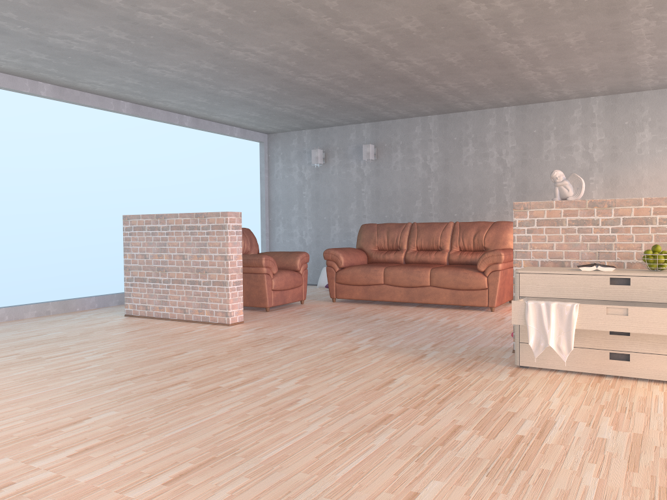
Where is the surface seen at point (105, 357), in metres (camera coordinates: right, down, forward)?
(-1.60, 0.75, 4.04)

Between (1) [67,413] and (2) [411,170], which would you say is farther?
(2) [411,170]

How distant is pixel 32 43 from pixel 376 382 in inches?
159

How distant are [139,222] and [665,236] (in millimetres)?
4646

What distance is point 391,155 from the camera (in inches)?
332

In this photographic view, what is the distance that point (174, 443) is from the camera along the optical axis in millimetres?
2387

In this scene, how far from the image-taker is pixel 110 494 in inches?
76.0

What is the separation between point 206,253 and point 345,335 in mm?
1602

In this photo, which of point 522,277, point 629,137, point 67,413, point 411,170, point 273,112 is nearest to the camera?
point 67,413

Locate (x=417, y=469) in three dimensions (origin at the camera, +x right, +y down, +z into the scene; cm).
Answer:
(31, 80, 211)

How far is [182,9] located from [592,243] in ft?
10.7

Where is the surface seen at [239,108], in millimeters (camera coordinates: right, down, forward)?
(-1221, -1837, 7491)

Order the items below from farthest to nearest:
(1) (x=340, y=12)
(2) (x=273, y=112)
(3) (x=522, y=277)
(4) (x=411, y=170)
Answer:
(4) (x=411, y=170) → (2) (x=273, y=112) → (1) (x=340, y=12) → (3) (x=522, y=277)

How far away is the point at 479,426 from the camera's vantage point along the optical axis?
2.55 meters

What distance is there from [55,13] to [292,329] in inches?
121

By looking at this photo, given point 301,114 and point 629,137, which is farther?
point 301,114

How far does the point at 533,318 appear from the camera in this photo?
3328 millimetres

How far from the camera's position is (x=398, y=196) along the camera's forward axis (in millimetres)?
8404

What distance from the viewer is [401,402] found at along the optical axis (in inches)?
115

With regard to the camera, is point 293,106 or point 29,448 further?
point 293,106

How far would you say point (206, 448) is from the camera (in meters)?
2.33

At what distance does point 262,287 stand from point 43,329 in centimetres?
212

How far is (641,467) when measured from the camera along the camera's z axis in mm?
2102
